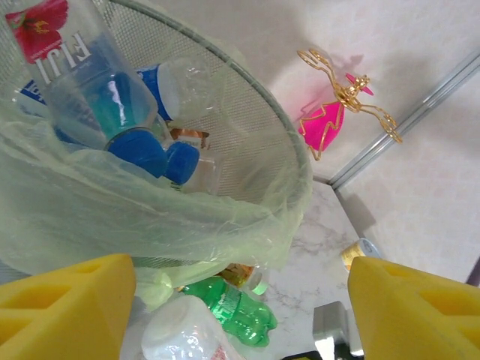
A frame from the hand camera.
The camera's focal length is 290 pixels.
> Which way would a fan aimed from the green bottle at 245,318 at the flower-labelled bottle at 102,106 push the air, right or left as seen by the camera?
left
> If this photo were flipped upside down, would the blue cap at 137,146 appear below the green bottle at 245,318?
yes
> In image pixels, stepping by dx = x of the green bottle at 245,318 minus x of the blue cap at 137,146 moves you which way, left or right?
right
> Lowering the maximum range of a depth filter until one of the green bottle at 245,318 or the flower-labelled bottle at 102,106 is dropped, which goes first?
the green bottle
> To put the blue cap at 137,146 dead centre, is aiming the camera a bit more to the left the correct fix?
yes
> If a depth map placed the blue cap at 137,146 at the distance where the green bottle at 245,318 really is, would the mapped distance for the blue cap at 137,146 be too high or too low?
too high
